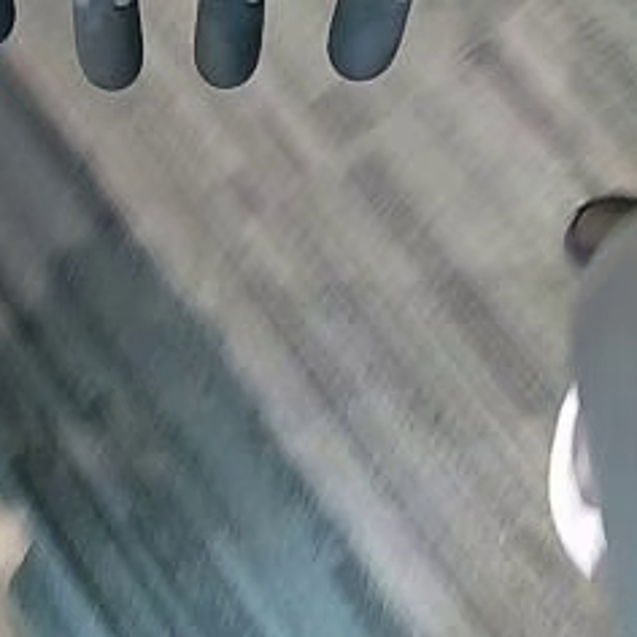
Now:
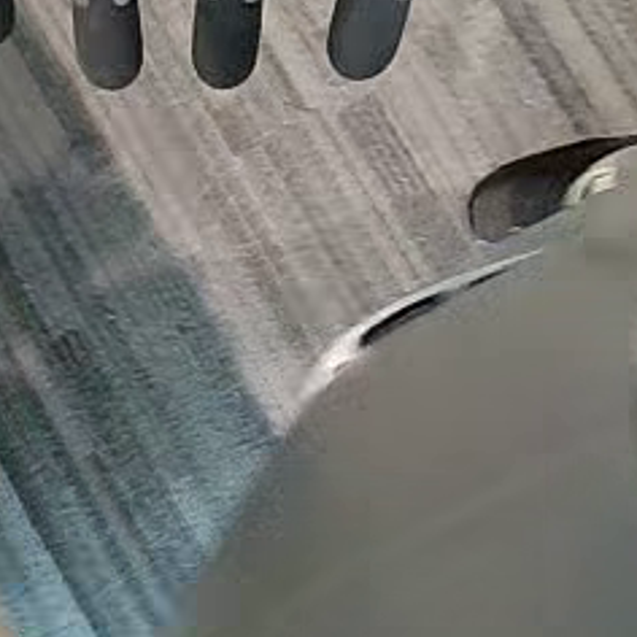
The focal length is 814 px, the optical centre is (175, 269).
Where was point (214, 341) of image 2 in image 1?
[241, 396]
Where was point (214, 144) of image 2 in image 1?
[231, 205]
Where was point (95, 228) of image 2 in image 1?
[120, 294]
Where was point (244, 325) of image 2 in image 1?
[269, 379]
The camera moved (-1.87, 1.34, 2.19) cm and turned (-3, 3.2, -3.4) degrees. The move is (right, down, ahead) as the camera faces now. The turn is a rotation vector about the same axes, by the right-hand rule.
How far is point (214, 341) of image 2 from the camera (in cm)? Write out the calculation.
In image 1: (241, 396)
Lens distortion: small
Without the rotation = (241, 396) rotated by (3, -3.2, 3.4) degrees = (189, 355)
Disparity in x = 189 − 214 = -25 px
Pixels from centre = 189 − 175 = 14 px
Depth = (focal length × move right − pixels from centre × move ahead) / disparity = (814 × (-1.87) − 14 × 2.19) / (-25) = (-1522.18 − 30.66) / (-25) = -1552.84 / (-25) = 62.1 cm
